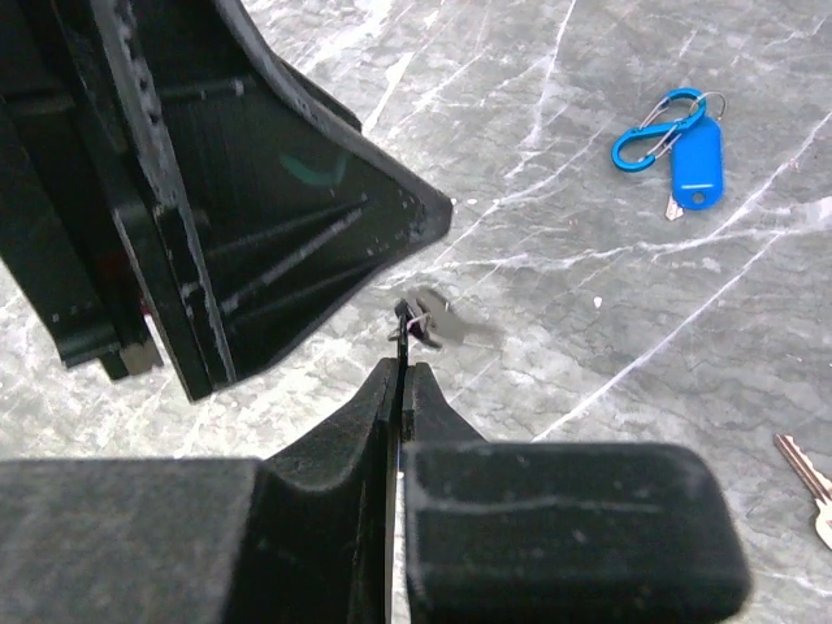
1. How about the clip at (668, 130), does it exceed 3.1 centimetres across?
No
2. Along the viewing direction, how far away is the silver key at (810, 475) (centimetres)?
The silver key at (810, 475) sits about 21.5 centimetres away.
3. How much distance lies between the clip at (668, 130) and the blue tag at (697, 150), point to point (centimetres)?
Around 1.7 centimetres, point to point.
